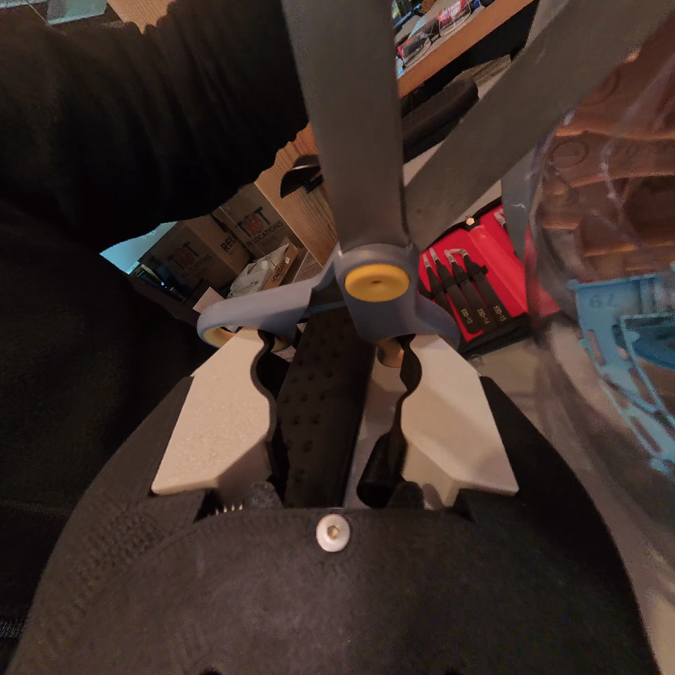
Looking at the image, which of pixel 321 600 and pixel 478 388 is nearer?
pixel 321 600

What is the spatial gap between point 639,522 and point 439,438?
0.12m

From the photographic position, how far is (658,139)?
0.241 feet

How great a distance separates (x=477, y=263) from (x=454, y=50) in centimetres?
53.3

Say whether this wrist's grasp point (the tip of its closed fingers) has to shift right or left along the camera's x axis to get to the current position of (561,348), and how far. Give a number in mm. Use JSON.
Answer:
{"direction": "right", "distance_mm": 99}

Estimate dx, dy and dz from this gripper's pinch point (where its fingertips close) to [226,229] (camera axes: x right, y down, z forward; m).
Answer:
(-1.199, -1.154, 2.899)

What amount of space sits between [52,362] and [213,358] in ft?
0.51

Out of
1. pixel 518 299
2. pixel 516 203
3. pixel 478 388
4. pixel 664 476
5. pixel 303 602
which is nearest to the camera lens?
pixel 303 602

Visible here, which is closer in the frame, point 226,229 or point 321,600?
point 321,600

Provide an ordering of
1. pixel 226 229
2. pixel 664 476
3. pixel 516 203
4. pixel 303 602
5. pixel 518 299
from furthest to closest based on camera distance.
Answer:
1. pixel 226 229
2. pixel 518 299
3. pixel 516 203
4. pixel 664 476
5. pixel 303 602

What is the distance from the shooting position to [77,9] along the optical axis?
2472 millimetres

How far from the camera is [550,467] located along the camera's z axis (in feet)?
0.21

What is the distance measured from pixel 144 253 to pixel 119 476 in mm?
3656

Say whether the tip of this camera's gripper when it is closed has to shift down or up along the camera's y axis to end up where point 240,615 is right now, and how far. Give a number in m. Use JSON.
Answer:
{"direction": "down", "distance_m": 0.055}

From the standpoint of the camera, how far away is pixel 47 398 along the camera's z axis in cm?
16.9

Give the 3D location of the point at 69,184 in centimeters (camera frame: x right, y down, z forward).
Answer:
(-21.4, -12.2, 22.6)

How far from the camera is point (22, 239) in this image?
191mm

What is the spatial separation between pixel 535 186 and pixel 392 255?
8.7 centimetres

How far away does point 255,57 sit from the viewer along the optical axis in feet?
0.78

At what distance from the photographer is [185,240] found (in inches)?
113.06

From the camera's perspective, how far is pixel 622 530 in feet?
0.39

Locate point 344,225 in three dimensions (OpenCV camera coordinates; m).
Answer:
(0.002, -0.028, 0.071)

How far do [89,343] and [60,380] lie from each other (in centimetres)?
2.9

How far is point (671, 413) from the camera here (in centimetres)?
7.4

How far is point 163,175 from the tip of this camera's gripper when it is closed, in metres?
0.24

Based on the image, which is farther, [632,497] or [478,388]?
[632,497]

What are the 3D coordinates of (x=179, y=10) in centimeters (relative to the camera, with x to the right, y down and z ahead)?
(-12.9, -26.8, 23.1)
